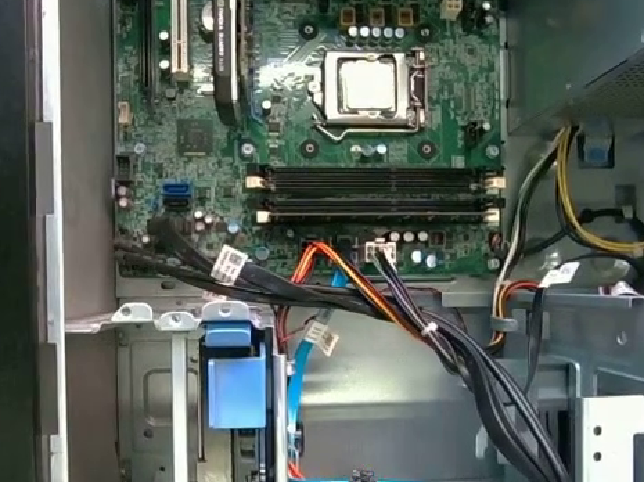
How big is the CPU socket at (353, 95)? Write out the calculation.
Actual size ≈ 7.2 cm
Endpoints: (313, 96), (425, 94)
Size in pixels = sqrt((425 - 313)^2 + (96 - 94)^2) = 112 px
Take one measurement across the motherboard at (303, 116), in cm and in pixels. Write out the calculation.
Actual size ≈ 24.2 cm
Endpoints: (117, 116), (499, 116)
Size in pixels = 499 - 117 = 382 px
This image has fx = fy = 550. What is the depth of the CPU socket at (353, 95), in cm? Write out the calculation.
Depth = focal length * actual size / size in pixels = 550 * 7.2 / 112 = 35.4 cm
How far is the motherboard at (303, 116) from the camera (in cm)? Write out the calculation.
Depth = focal length * actual size / size in pixels = 550 * 24.2 / 382 = 34.8 cm
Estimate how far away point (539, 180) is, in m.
0.35
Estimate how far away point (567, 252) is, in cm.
36.3
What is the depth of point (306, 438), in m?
0.36
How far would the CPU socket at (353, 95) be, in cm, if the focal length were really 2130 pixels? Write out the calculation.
Depth = focal length * actual size / size in pixels = 2130 * 7.2 / 112 = 136.9 cm
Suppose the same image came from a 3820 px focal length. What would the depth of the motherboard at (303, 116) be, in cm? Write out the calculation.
Depth = focal length * actual size / size in pixels = 3820 * 24.2 / 382 = 242.0 cm
